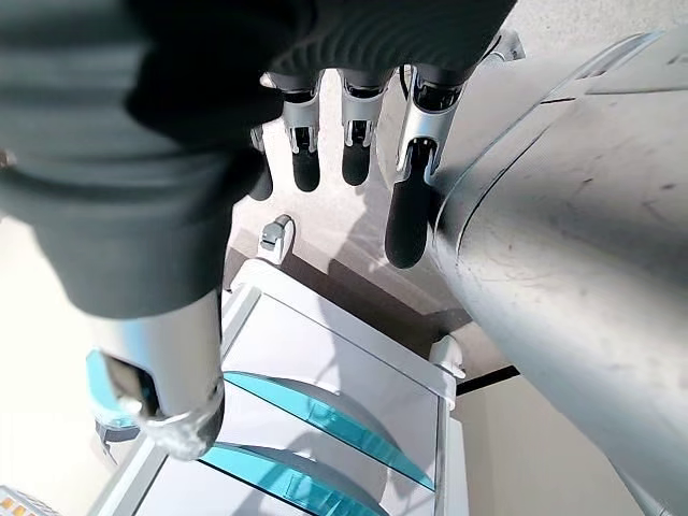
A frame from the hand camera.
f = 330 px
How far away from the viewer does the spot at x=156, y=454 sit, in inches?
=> The camera is 18.5 inches from the spot at x=156, y=454.
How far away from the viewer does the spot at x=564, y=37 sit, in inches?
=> The camera is 18.8 inches from the spot at x=564, y=37.
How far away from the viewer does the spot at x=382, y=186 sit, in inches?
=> The camera is 28.4 inches from the spot at x=382, y=186.
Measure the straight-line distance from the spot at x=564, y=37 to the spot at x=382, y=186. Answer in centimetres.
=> Approximately 37.4 centimetres.
